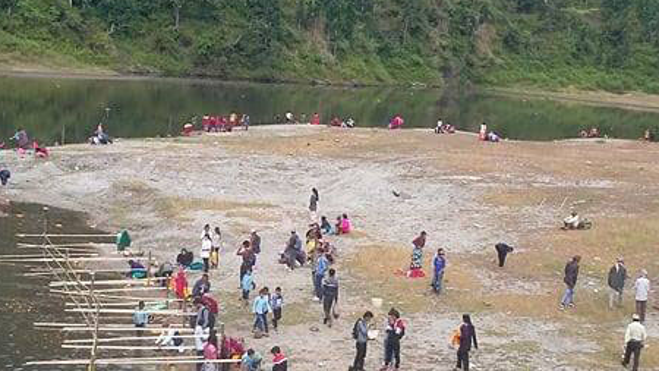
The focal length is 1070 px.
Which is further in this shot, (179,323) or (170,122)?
(170,122)

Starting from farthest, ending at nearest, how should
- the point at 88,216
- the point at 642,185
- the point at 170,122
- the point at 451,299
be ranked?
the point at 170,122 → the point at 642,185 → the point at 88,216 → the point at 451,299

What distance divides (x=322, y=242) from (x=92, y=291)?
376 inches

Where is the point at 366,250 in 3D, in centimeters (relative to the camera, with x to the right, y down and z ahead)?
(147, 255, 4255)

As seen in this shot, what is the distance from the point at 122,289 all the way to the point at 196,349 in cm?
711

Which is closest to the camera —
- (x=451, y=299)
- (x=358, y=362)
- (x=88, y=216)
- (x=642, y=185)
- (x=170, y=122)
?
(x=358, y=362)

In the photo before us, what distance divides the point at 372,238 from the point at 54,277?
1355cm

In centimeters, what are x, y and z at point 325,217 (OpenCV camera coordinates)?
(-17, 139, 4623)

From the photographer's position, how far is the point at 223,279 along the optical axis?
38160mm

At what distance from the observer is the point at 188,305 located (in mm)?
34412

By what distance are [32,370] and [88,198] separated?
22773 millimetres

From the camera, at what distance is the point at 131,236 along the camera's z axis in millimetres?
43939

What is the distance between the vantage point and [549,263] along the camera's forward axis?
4111cm

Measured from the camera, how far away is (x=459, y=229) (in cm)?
4578

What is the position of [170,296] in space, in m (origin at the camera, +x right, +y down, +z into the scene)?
(-5.34, 3.74, 35.89)

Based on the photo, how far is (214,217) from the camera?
154ft

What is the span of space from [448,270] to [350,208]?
10.4 metres

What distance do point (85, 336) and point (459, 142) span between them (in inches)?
1711

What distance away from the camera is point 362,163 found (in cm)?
5947

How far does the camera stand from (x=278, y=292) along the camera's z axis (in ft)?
108

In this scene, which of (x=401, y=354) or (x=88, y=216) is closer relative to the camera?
(x=401, y=354)

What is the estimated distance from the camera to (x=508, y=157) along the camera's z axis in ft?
209

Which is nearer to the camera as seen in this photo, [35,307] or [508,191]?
[35,307]
